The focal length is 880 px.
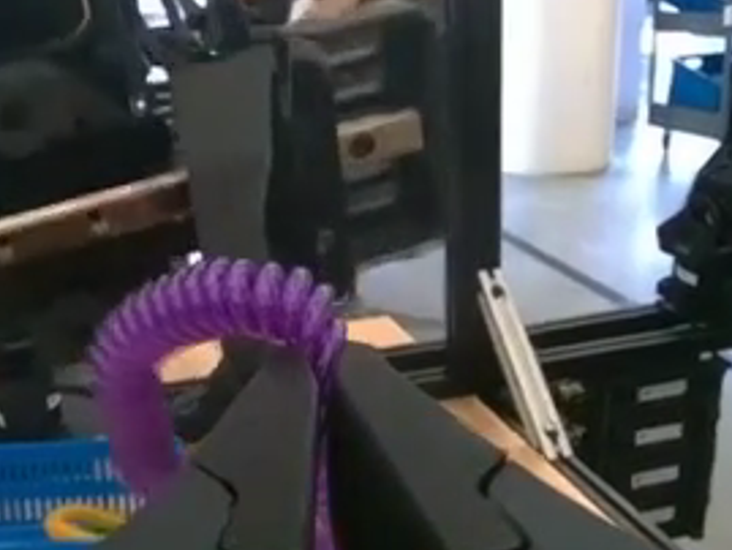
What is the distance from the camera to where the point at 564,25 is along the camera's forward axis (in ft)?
13.906

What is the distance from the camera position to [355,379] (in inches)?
3.79

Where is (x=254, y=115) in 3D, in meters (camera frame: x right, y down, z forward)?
(-0.022, -0.031, 0.168)

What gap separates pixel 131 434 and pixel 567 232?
3.796 m

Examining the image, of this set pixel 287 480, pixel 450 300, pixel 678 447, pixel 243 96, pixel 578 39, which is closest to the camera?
pixel 287 480

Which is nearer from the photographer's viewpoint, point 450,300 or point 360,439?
point 360,439

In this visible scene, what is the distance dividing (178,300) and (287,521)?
5.3 cm

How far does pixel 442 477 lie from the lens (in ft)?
0.242

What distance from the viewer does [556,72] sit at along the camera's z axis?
14.120 feet

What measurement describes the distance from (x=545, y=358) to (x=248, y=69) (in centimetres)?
63.8

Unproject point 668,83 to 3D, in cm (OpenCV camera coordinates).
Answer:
(143.2, -93.0, 443.1)

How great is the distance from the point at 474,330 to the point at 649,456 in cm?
21.8

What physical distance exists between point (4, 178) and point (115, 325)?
84mm

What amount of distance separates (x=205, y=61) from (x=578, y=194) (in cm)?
431.6

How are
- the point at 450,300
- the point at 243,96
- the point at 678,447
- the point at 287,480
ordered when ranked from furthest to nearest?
the point at 678,447 → the point at 450,300 → the point at 243,96 → the point at 287,480

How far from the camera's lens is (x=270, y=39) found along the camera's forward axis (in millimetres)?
176

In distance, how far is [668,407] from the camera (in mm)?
816

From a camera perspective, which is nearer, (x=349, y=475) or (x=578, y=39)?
(x=349, y=475)

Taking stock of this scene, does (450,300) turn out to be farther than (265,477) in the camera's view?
Yes

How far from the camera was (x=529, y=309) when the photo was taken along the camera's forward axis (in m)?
3.070

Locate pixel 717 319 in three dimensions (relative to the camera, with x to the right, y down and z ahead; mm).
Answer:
(305, 38, 827)

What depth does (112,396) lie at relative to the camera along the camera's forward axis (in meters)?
0.117

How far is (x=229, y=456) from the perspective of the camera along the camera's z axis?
0.247 ft
